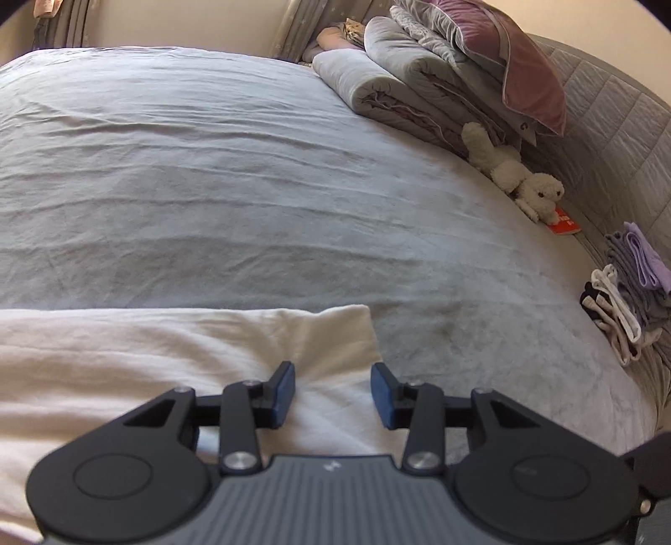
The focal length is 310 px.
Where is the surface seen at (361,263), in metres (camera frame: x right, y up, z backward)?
(0.025, 0.026, -0.263)

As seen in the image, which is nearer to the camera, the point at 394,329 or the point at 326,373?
the point at 326,373

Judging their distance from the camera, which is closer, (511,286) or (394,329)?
(394,329)

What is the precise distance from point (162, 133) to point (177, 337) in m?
0.318

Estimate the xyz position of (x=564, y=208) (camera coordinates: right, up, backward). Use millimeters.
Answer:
(711, 263, -734)

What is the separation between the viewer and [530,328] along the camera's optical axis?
0.296 m

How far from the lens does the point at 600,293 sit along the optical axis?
16.29 inches

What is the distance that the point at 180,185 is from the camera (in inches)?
9.88

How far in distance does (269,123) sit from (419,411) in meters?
0.477

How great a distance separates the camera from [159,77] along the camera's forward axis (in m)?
0.500

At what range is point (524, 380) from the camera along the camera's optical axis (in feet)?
0.775

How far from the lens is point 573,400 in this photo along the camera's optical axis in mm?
242

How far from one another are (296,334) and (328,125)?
1.619ft

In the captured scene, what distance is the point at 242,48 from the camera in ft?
5.515

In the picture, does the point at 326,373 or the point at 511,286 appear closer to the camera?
the point at 326,373

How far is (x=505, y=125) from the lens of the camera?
73.0 centimetres

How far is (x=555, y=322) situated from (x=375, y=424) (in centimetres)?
33.4

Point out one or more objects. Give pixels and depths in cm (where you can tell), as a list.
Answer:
- mauve pillow [516,63]: 46.6 cm
- white plush toy [516,176]: 63.6 cm
- padded headboard [608,126]
- red booklet [564,224]: 67.3 cm
